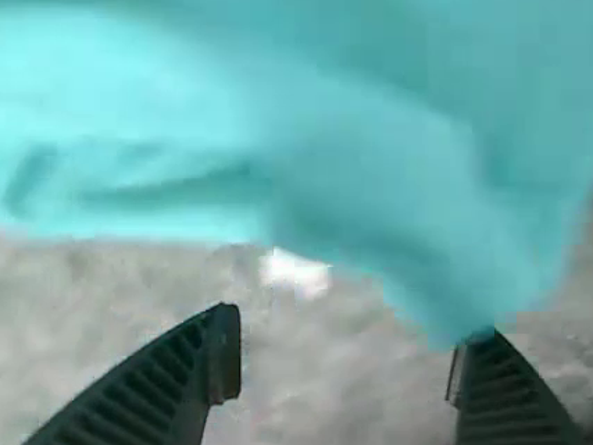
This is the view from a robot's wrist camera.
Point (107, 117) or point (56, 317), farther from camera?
point (56, 317)
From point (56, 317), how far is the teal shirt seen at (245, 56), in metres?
0.10
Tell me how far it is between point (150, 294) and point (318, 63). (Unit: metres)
0.08
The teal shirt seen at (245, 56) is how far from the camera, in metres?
0.13
